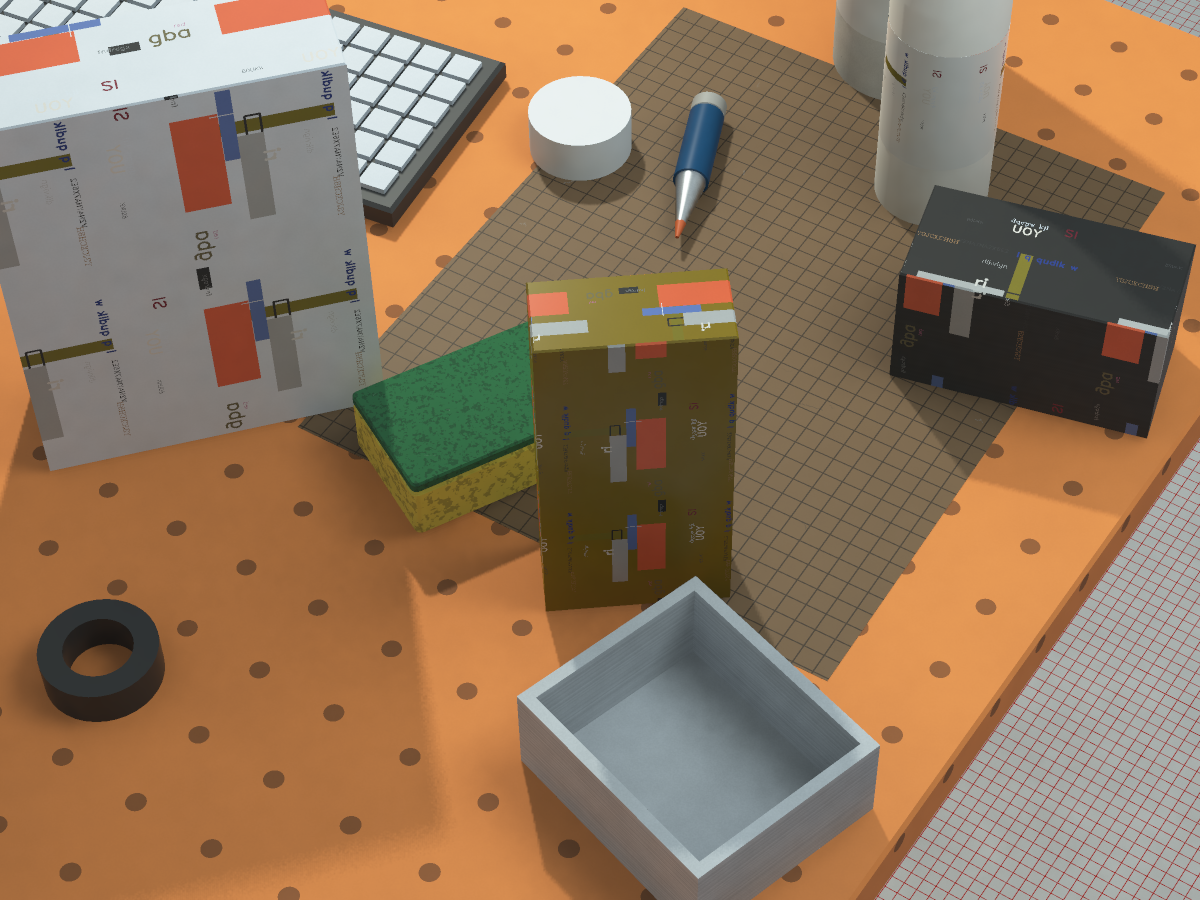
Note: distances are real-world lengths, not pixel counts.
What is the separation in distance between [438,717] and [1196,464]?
147.3 centimetres

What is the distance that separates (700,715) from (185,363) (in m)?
0.30

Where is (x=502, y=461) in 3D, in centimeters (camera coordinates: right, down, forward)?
(-4.6, 0.5, 124.3)

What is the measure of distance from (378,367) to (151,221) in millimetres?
155

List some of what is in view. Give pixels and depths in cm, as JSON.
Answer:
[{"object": "sponge", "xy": [453, 429], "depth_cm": 124.5}, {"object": "cap", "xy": [580, 128], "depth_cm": 139.6}]

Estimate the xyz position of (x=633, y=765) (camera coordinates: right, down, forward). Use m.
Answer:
(0.015, 0.138, 1.160)

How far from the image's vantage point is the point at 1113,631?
2.38m

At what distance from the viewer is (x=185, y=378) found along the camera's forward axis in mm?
1257

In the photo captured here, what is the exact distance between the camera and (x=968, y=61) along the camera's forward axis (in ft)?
4.25

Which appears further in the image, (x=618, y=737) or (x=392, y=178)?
(x=392, y=178)

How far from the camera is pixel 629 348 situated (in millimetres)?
1090

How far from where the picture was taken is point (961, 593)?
122.3 centimetres

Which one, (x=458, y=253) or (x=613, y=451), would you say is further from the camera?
(x=458, y=253)

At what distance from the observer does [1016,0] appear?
1.50m

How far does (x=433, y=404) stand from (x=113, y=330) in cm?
15.3

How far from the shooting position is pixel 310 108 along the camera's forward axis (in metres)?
1.16

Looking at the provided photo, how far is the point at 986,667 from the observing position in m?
1.20

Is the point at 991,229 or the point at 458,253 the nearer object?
the point at 991,229
